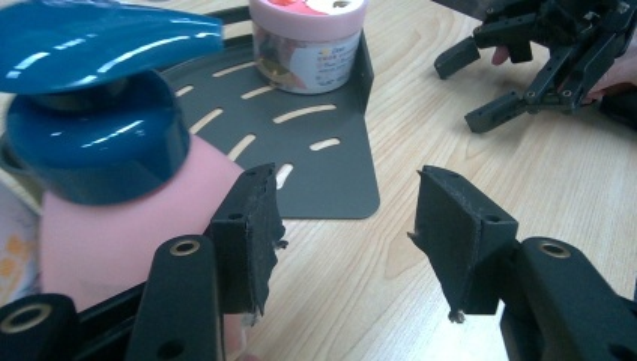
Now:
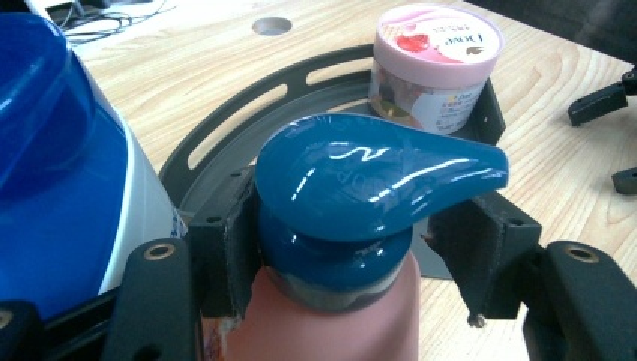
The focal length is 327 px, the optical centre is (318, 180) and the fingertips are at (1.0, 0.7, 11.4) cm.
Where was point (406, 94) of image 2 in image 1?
[283, 50]
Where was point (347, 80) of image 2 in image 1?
[233, 44]
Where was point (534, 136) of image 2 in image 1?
[410, 89]
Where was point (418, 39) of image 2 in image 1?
out of view
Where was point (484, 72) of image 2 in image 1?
[352, 24]
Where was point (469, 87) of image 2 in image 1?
[341, 40]
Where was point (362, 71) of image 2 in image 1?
[245, 35]
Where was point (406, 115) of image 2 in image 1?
[287, 72]
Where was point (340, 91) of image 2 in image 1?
[226, 55]
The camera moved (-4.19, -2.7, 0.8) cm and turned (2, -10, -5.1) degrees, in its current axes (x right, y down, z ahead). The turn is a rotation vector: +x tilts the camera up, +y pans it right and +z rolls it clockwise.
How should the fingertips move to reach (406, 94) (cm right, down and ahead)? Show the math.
In image 1: (283, 50)
Lens distortion: small
Corrected for the turn = (283, 50) rotated by (-2, 10, 5.1) degrees = (351, 63)
Disparity in x = 351 − 406 = -55 px
Pixels from centre = 351 − 318 = 33 px
Depth = (focal length × move right − pixels from centre × move ahead) ÷ disparity = (327 × (-4.19) − 33 × 0.8) ÷ (-55) = (-1370.13 − 26.4) ÷ (-55) = -1396.53 ÷ (-55) = 25.4 cm
Right of the camera = (x − centre x) × depth ÷ focal length = (406 − 318) × 25.4 ÷ 327 = 6.8 cm
Down from the camera = (y − centre y) × depth ÷ focal length = (94 − 180) × 25.4 ÷ 327 = -6.7 cm
Offset = (right, down, depth) − fingertips = (6.8, -6.7, 25.4) − (1.0, 0.7, 11.4) = (5.8, -7.4, 14.0) cm
Is that point where the fingertips would close? no
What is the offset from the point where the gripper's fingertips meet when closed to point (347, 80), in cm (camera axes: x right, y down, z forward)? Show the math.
In image 1: (233, 44)
Lens distortion: small
Corrected for the turn = (233, 44) rotated by (-2, 10, 5.1) degrees = (304, 56)
Disparity in x = 304 − 347 = -43 px
Pixels from centre = 304 − 318 = -14 px
Depth = (focal length × move right − pixels from centre × move ahead) ÷ disparity = (327 × (-4.19) − (-14) × 0.8) ÷ (-43) = (-1370.13 − (-11.2)) ÷ (-43) = -1358.93 ÷ (-43) = 31.6 cm
Right of the camera = (x − centre x) × depth ÷ focal length = (347 − 318) × 31.6 ÷ 327 = 2.8 cm
Down from the camera = (y − centre y) × depth ÷ focal length = (80 − 180) × 31.6 ÷ 327 = -9.7 cm
Offset = (right, down, depth) − fingertips = (2.8, -9.7, 31.6) − (1.0, 0.7, 11.4) = (1.8, -10.4, 20.2) cm
Is that point where the fingertips would close? no
